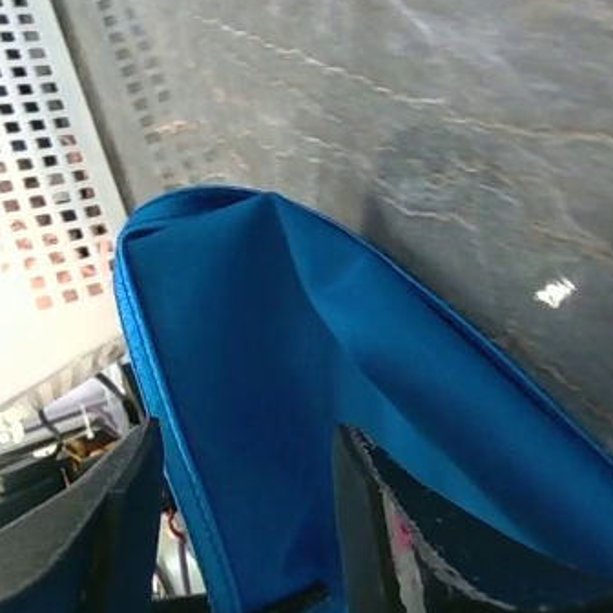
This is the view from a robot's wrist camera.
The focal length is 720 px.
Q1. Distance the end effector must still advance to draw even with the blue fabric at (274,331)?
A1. ~30 mm

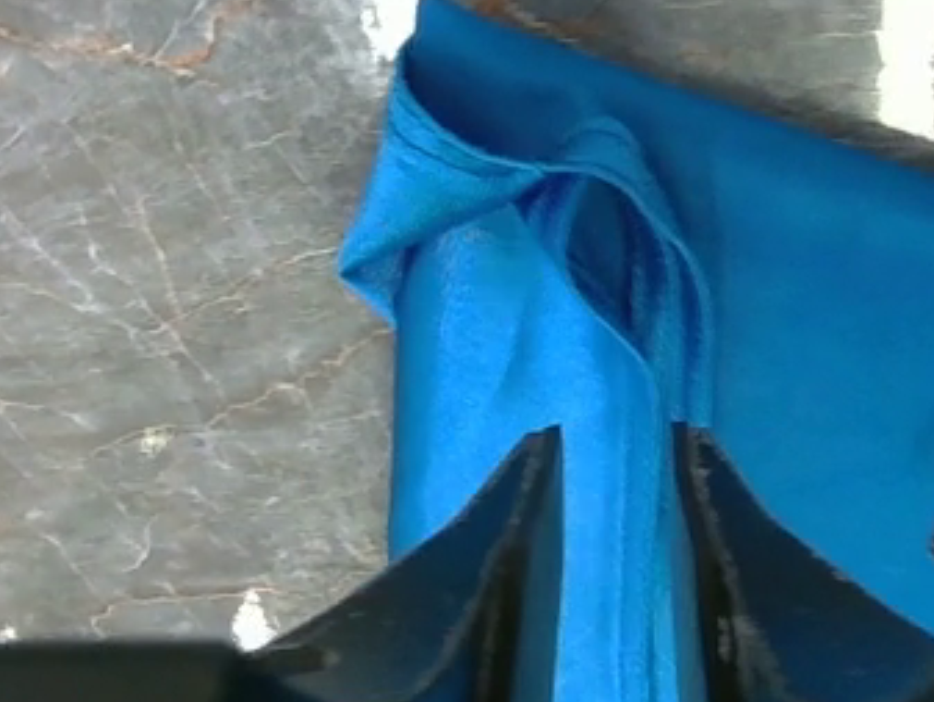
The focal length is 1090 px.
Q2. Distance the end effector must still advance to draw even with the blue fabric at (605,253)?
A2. ~41 mm

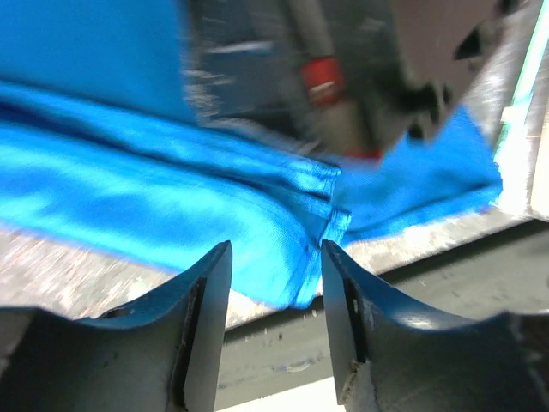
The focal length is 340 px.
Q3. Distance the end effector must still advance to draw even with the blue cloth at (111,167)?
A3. ~31 mm

